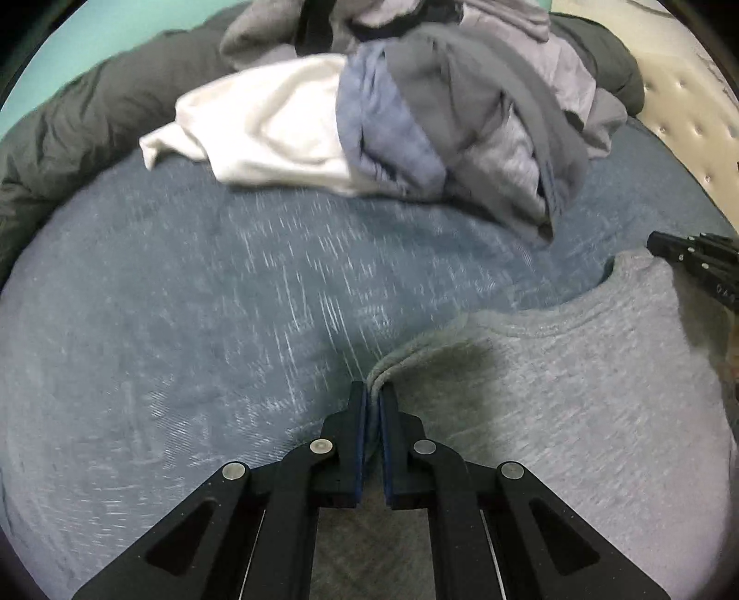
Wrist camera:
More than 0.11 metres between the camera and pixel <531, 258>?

yes

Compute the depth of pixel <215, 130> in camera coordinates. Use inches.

6.6

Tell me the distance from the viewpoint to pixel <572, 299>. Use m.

0.162

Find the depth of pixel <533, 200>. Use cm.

15.5

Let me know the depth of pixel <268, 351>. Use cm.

14.2

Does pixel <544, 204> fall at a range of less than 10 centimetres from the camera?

no

